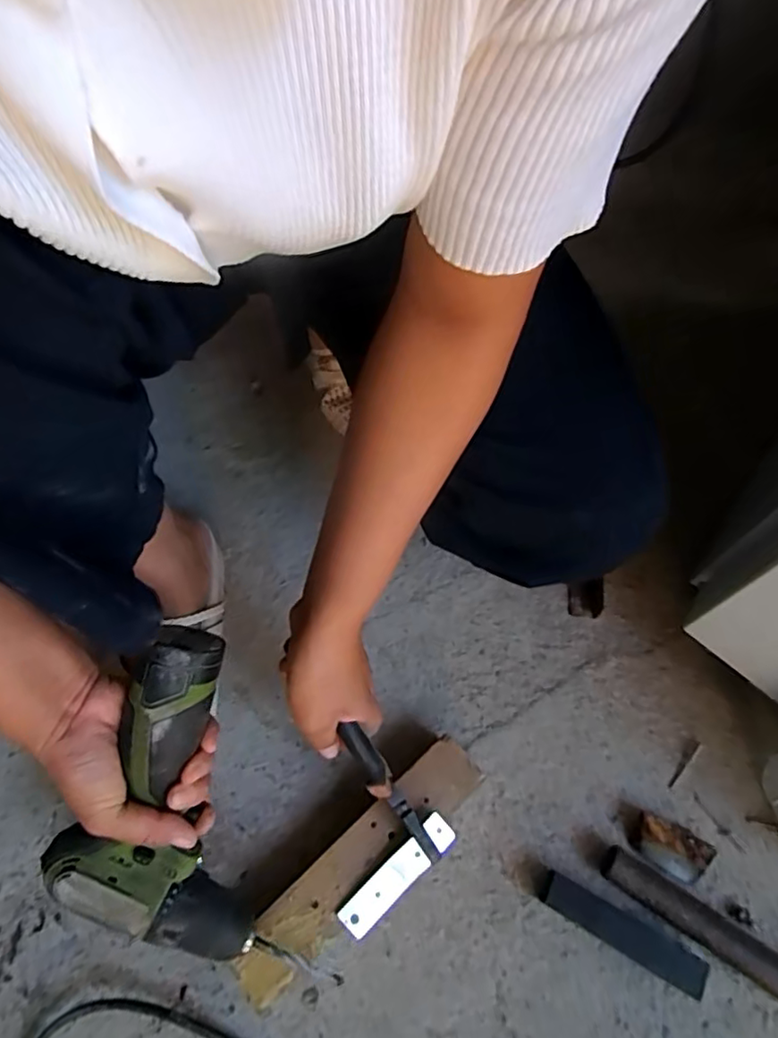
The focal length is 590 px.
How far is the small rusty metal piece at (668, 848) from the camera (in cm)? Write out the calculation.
Endpoints: (636, 822), (706, 871)
Actual span ≈ 7.0 cm
Span in pixels = √((706 - 636)² + (871 - 822)²) = 85 px
Distance from the camera = focal length × actual span / span in pixels = 590 × 7.0 / 85 = 48.6 cm
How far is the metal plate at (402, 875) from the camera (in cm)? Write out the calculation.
Endpoints: (447, 823), (345, 928)
Actual span ≈ 11.1 cm
Span in pixels = √((447 - 345)² + (928 - 823)²) = 146 px
Distance from the camera = focal length × actual span / span in pixels = 590 × 11.1 / 146 = 44.9 cm
